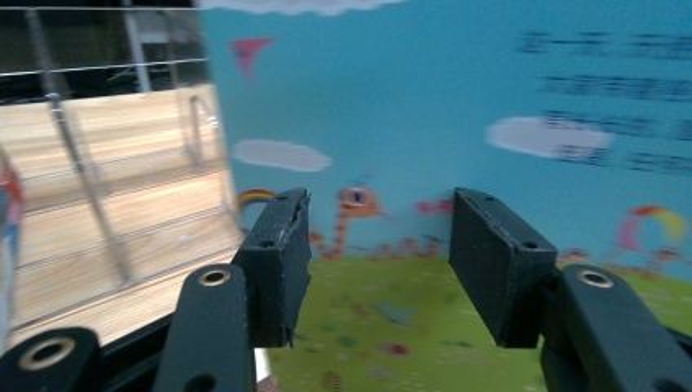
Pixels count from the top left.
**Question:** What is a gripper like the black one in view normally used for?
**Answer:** It is used to grasp, hold and move objects.

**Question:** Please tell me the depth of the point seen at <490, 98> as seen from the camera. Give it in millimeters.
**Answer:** roughly 89 millimetres

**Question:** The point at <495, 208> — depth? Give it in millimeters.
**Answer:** roughly 78 millimetres

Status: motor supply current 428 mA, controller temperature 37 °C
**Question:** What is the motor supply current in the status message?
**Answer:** 428 mA

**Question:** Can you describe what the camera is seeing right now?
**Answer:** Two black gripper fingers are in the foreground, in front of a colorful cartoon-style backdrop with a blue sky, white clouds and green ground. On the left there is a metal wire rack or frame against light wood-grained boards. The picture is a little blurry.

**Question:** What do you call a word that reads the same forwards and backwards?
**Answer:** It is called a palindrome.

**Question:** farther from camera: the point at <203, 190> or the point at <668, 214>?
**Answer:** the point at <203, 190>

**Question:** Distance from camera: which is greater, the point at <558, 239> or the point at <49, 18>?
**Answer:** the point at <49, 18>

